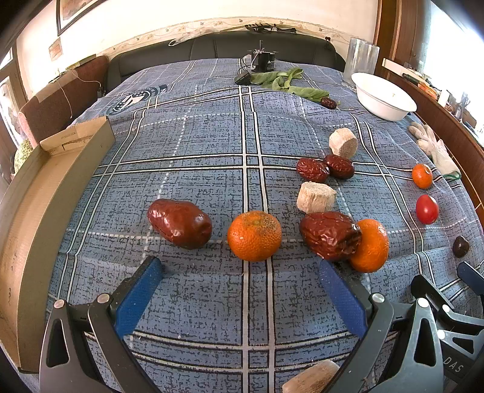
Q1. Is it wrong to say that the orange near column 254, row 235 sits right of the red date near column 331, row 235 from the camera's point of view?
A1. Yes

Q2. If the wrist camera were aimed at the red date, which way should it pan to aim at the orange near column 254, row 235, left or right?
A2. Left

